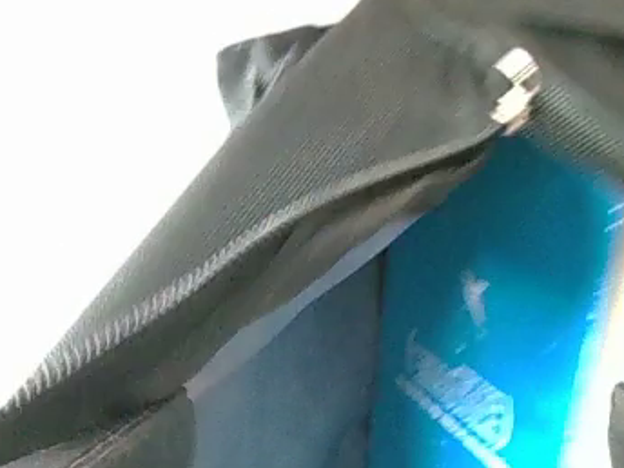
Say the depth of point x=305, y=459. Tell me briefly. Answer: Point x=305, y=459 sits 30.0 centimeters from the camera.
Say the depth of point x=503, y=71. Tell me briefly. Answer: Point x=503, y=71 sits 18.5 centimeters from the camera.
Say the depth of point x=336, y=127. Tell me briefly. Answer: Point x=336, y=127 sits 17.9 centimeters from the camera.
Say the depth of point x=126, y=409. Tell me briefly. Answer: Point x=126, y=409 sits 12.7 centimeters from the camera.
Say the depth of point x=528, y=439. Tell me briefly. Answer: Point x=528, y=439 sits 23.6 centimeters from the camera.
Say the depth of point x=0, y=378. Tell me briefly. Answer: Point x=0, y=378 sits 63.3 centimeters from the camera.
